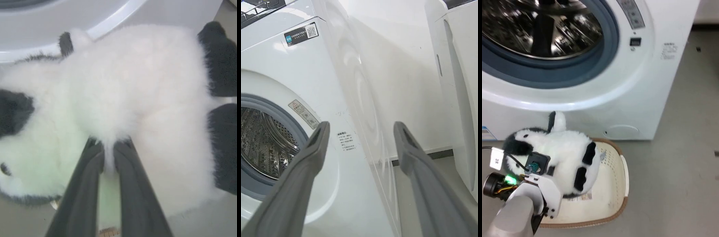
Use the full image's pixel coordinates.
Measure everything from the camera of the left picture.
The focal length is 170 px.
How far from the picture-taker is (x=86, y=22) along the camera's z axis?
0.27m

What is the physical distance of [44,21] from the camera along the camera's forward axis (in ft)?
0.81

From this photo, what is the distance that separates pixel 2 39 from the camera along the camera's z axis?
0.25 meters

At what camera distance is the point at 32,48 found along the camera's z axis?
0.27 metres

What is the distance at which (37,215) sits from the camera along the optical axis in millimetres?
410

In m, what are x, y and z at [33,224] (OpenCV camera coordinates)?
(-0.209, 0.261, 0.403)

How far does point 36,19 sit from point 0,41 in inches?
2.69

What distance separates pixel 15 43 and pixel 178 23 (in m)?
0.28

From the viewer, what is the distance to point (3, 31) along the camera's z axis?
239 millimetres

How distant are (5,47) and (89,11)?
147mm

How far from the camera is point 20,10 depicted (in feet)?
0.73

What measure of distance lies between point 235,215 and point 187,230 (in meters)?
0.12

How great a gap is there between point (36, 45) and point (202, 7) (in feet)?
0.96

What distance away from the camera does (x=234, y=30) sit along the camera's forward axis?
57.2 centimetres

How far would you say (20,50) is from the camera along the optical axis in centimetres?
26.5

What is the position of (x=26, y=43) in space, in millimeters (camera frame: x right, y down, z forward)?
(-153, -125, 265)

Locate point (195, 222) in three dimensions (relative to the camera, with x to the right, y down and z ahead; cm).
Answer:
(17.3, 23.5, 38.2)
